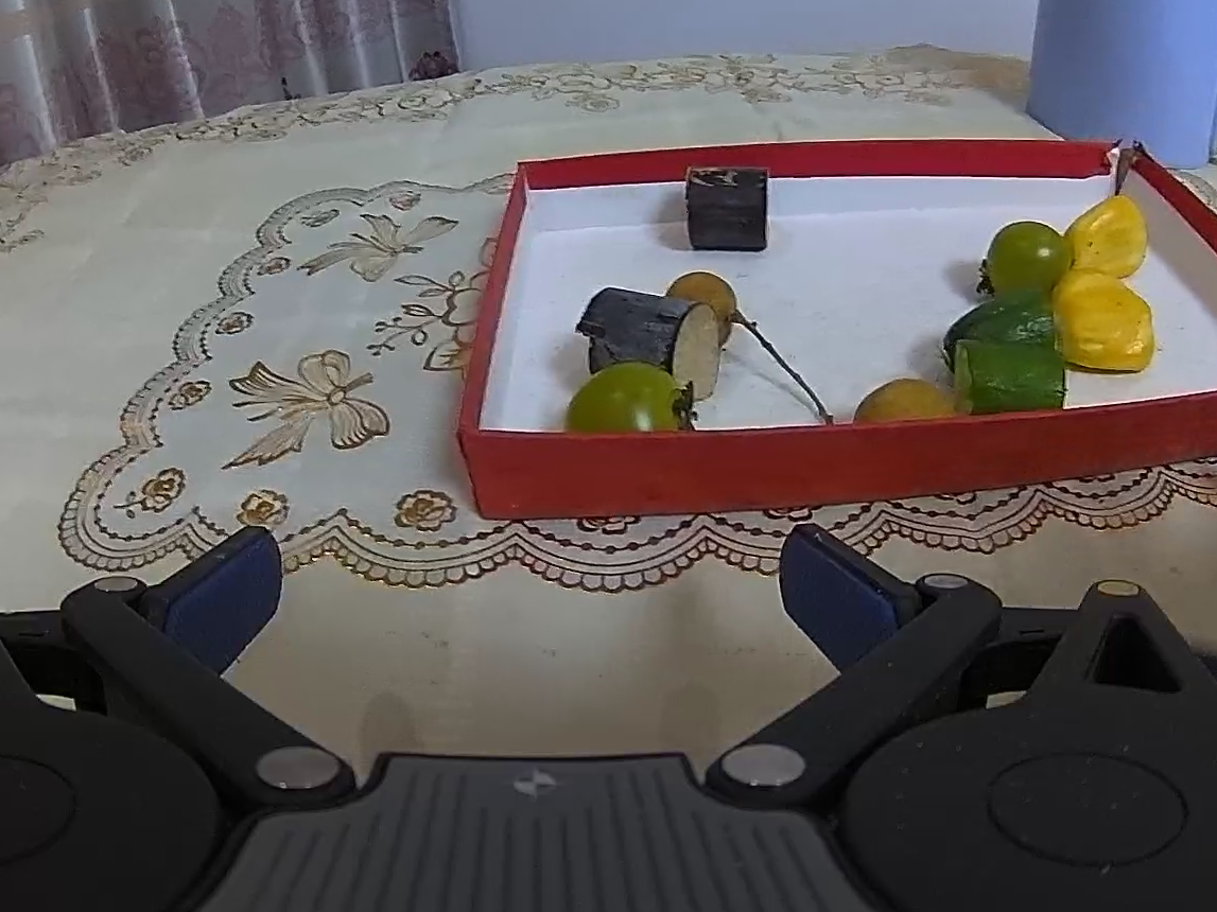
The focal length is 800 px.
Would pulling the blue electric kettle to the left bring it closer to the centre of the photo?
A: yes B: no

A

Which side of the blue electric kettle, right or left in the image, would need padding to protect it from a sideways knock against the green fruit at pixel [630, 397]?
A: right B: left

B

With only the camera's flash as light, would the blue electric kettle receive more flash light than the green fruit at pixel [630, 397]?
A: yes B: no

B

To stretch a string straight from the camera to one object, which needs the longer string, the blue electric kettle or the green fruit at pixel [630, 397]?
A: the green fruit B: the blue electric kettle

B

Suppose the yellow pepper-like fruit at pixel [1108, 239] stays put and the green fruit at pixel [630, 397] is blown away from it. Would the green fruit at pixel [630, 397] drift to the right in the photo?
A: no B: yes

A

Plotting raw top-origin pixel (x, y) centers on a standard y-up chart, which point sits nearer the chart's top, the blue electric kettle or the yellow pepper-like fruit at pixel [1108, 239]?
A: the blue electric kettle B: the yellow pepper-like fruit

B

